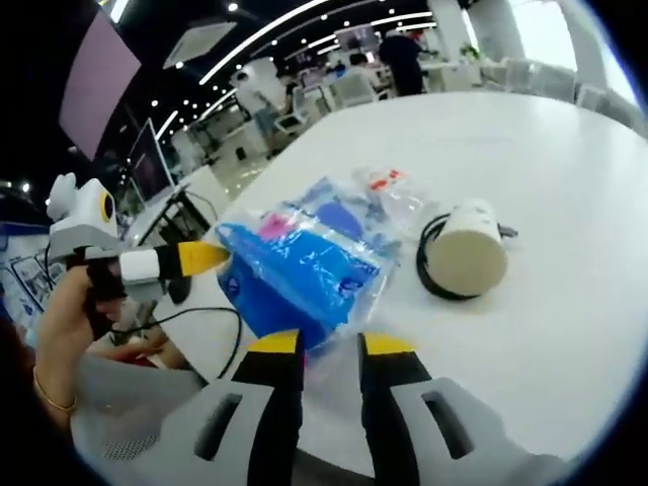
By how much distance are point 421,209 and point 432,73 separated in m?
3.210

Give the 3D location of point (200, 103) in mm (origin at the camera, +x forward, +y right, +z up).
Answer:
(3985, -3287, 3456)

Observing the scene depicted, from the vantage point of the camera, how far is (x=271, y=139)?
3273 mm

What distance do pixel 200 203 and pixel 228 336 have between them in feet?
5.971

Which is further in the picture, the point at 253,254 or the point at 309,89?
the point at 309,89

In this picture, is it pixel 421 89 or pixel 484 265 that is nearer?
pixel 484 265

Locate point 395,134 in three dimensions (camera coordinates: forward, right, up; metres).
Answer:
(0.505, 0.176, 0.277)

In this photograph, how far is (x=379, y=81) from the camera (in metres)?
2.036

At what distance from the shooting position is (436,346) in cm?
15.6

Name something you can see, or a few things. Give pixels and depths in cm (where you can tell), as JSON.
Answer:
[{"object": "cream cylinder", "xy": [463, 251], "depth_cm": 14.7}, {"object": "white tabletop", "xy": [567, 203]}, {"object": "blue plastic bag", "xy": [299, 273], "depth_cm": 12.9}]

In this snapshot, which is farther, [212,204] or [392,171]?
[212,204]

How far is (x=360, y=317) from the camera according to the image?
202 millimetres

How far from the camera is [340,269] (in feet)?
0.441

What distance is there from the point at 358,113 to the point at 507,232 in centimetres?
82.9

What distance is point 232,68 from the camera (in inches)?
143.65

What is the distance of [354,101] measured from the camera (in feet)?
7.147

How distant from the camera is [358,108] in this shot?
89.5 centimetres

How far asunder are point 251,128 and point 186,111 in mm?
2313
